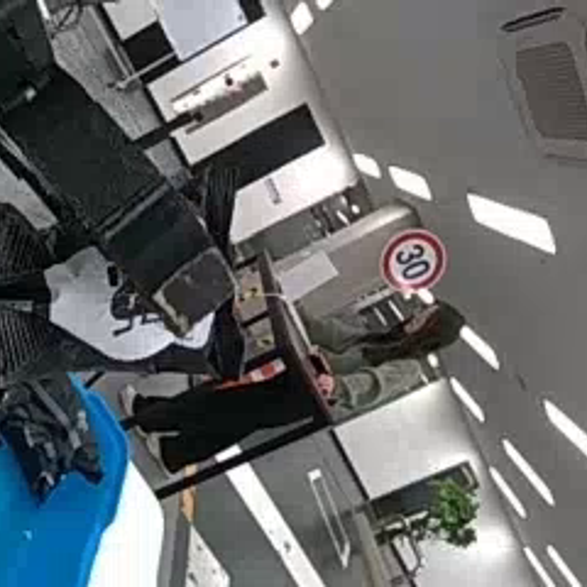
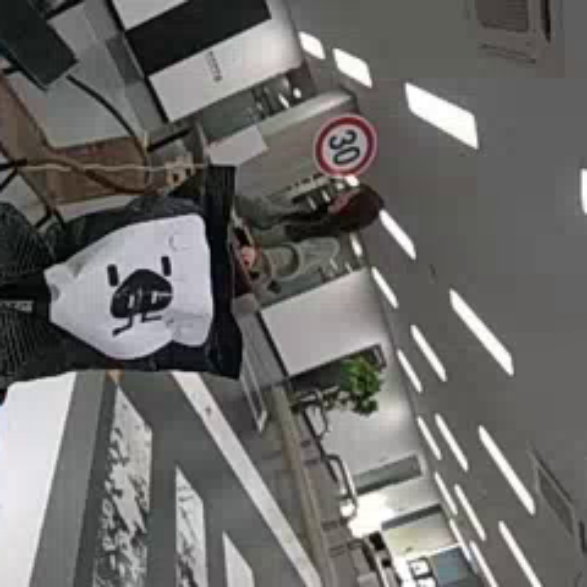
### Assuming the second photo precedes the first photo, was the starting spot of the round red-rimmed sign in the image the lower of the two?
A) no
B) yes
A) no

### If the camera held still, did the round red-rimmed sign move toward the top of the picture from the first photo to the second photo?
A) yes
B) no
A) yes

